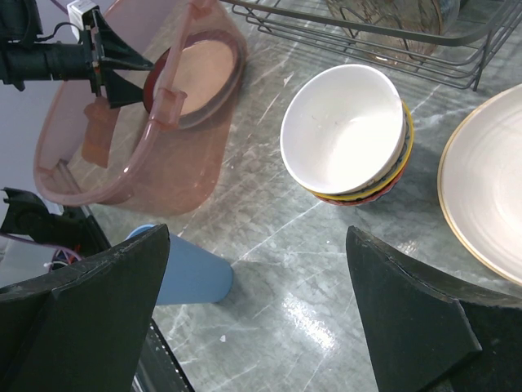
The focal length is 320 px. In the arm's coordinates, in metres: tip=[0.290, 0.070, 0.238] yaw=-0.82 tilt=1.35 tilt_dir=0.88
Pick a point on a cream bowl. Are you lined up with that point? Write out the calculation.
Cream bowl: pixel (342, 130)
Where the gripper would land if lowered straight down: (379, 294)
Gap right in the picture ≈ 0.007 m, ignoring height (the point only appears left of the landing spot because of the viewpoint)
Gap up in the picture ≈ 0.145 m
Picture right, in the arm's axes = (cos(yaw), sin(yaw)) = (cos(-0.82), sin(-0.82)) = (0.682, -0.731)
Picture up, in the arm's axes = (-sin(yaw), cos(yaw)) = (0.731, 0.682)
Move = gap right * picture right + gap up * picture up = 0.007 * (0.682, -0.731) + 0.145 * (0.731, 0.682) = (0.111, 0.094) m
New position = tip + move = (0.290, 0.070) + (0.111, 0.094) = (0.401, 0.164) m
Length of the move = sqrt(0.111^2 + 0.094^2) = 0.145 m
Lined up (within 0.02 m)? 0.145 >= 0.02, so no
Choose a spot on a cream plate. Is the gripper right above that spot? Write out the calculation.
Cream plate: pixel (489, 187)
Where the gripper would land if lowered straight down: (379, 294)
Gap right in the picture ≈ 0.117 m
Gap up in the picture ≈ 0.086 m
Picture right, in the arm's axes = (cos(yaw), sin(yaw)) = (cos(-0.82), sin(-0.82)) = (0.682, -0.731)
Picture up, in the arm's axes = (-sin(yaw), cos(yaw)) = (0.731, 0.682)
Move = gap right * picture right + gap up * picture up = 0.117 * (0.682, -0.731) + 0.086 * (0.731, 0.682) = (0.143, -0.027) m
New position = tip + move = (0.290, 0.070) + (0.143, -0.027) = (0.433, 0.043) m
Length of the move = sqrt(0.143^2 + (-0.027)^2) = 0.146 m
Lined up (within 0.02 m)? 0.146 >= 0.02, so no
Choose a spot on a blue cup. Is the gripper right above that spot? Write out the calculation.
Blue cup: pixel (192, 278)
Where the gripper would land if lowered straight down: (379, 294)
Gap right in the picture ≈ -0.180 m
Gap up in the picture ≈ 0.020 m
Picture right, in the arm's axes = (cos(yaw), sin(yaw)) = (cos(-0.82), sin(-0.82)) = (0.682, -0.731)
Picture up, in the arm's axes = (-sin(yaw), cos(yaw)) = (0.731, 0.682)
Move = gap right * picture right + gap up * picture up = -0.180 * (0.682, -0.731) + 0.020 * (0.731, 0.682) = (-0.108, 0.145) m
New position = tip + move = (0.290, 0.070) + (-0.108, 0.145) = (0.182, 0.215) m
Length of the move = sqrt((-0.108)^2 + 0.145^2) = 0.181 m
Lined up (within 0.02 m)? 0.181 >= 0.02, so no
